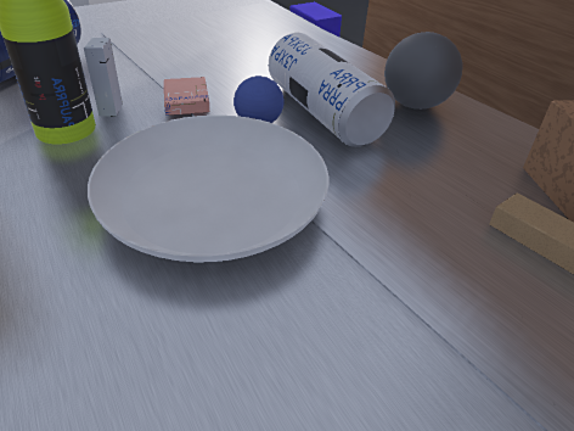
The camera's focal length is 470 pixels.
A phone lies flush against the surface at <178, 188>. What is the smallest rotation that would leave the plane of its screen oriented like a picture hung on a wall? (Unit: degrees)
90°
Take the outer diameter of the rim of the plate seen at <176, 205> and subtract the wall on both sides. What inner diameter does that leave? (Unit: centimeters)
15.7 cm
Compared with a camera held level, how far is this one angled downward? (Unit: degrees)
40°
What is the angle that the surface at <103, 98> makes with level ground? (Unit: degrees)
90°
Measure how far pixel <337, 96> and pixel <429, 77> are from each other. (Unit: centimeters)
9.1 cm
